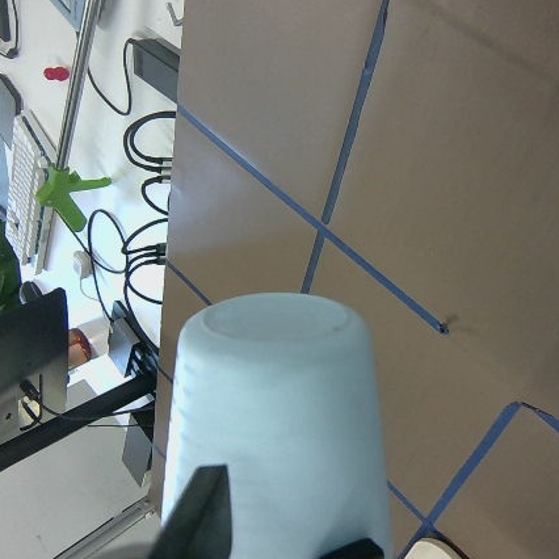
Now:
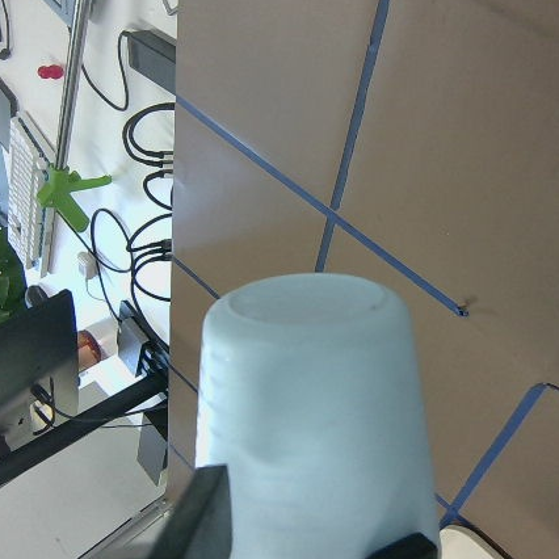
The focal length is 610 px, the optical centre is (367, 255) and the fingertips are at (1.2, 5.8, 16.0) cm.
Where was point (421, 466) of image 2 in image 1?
[377, 474]
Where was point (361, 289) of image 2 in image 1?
[327, 310]
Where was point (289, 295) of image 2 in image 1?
[262, 312]
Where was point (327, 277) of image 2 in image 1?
[297, 297]
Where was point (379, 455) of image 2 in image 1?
[337, 463]
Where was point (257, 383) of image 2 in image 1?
[225, 394]
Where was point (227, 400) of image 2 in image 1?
[196, 409]
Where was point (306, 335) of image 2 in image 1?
[274, 349]
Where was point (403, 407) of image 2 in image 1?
[361, 419]
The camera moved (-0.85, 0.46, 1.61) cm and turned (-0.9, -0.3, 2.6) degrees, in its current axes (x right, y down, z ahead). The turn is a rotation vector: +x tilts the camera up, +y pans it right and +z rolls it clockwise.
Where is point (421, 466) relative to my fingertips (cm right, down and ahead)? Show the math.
In image 1: (377, 474)
Lens distortion: small
Corrected for the turn = (377, 474) rotated by (0.9, 0.3, -2.6) degrees = (390, 463)
Disparity in x = 390 - 421 = -31 px
Pixels from centre = 390 - 367 = 23 px
Depth = (focal length × move right - pixels from centre × move ahead) / disparity = (610 × (-0.85) - 23 × 1.61) / (-31) = (-518.5 - 37.03) / (-31) = -555.53 / (-31) = 17.9 cm
Right of the camera = (x - centre x) × depth / focal length = (421 - 367) × 17.9 / 610 = 1.6 cm
Down from the camera = (y - centre y) × depth / focal length = (466 - 255) × 17.9 / 610 = 6.2 cm
Offset = (right, down, depth) - fingertips = (1.6, 6.2, 17.9) - (1.2, 5.8, 16.0) = (0.4, 0.4, 1.9) cm
If I closed now, would that point be between the fingertips? no
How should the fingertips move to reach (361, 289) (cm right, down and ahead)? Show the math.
In image 1: (327, 310)
Lens distortion: small
Corrected for the turn = (327, 310) rotated by (0.9, 0.3, -2.6) degrees = (333, 302)
Disparity in x = 333 - 361 = -28 px
Pixels from centre = 333 - 367 = -34 px
Depth = (focal length × move right - pixels from centre × move ahead) / disparity = (610 × (-0.85) - (-34) × 1.61) / (-28) = (-518.5 - (-54.74)) / (-28) = -463.76 / (-28) = 16.6 cm
Right of the camera = (x - centre x) × depth / focal length = (361 - 367) × 16.6 / 610 = -0.2 cm
Down from the camera = (y - centre y) × depth / focal length = (289 - 255) × 16.6 / 610 = 0.9 cm
Offset = (right, down, depth) - fingertips = (-0.2, 0.9, 16.6) - (1.2, 5.8, 16.0) = (-1.4, -4.9, 0.6) cm
If I closed now, would that point be between the fingertips? no
